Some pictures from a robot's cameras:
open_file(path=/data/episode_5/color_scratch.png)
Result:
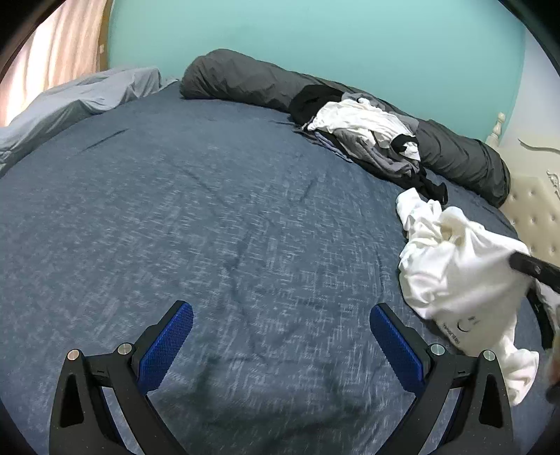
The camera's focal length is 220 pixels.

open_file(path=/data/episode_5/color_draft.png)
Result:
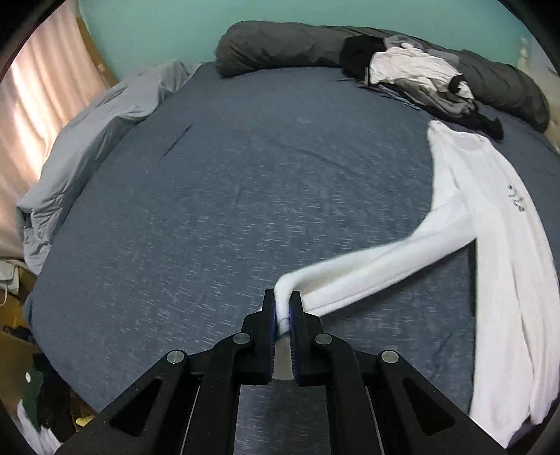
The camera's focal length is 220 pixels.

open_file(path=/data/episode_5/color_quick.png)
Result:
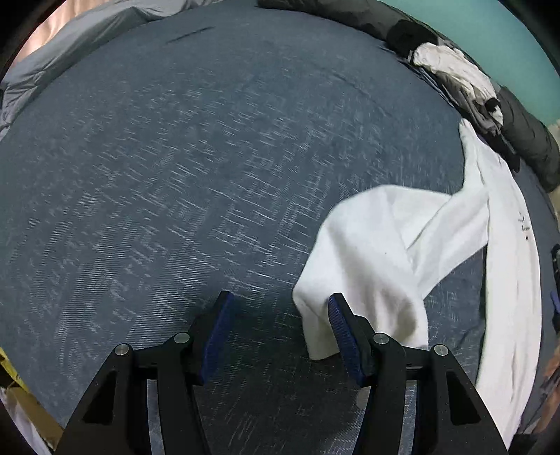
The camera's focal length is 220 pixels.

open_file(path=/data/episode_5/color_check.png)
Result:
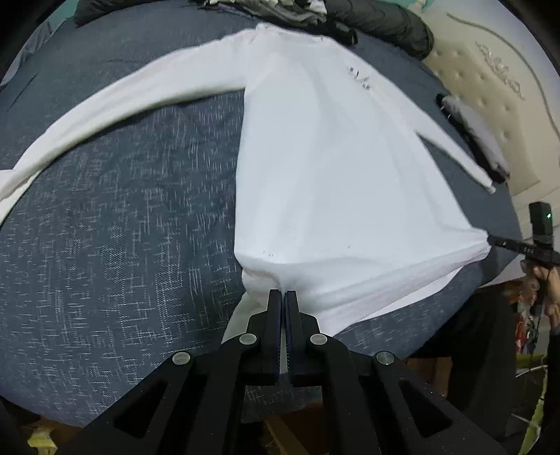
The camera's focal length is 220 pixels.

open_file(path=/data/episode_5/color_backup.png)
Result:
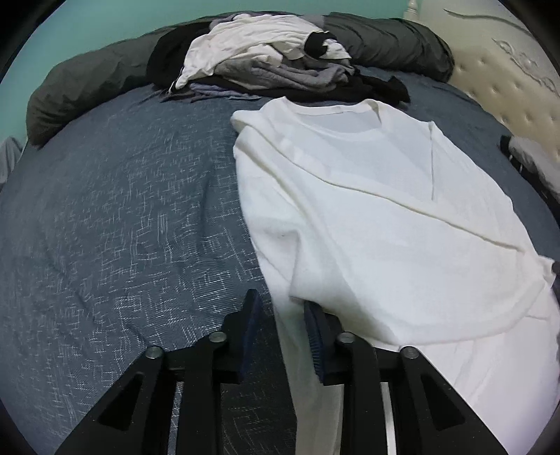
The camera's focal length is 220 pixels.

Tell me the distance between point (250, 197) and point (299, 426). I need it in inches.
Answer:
6.5in
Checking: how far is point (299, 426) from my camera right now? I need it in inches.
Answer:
3.6in
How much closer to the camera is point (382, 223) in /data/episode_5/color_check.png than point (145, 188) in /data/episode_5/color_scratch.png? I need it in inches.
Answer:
2.1in
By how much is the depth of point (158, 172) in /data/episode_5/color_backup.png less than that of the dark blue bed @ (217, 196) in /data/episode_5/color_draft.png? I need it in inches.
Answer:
1.4in
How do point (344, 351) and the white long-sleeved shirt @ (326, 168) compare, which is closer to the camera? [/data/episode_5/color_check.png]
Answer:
point (344, 351)
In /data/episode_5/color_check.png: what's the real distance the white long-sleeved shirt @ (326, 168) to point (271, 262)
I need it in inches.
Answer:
5.1in
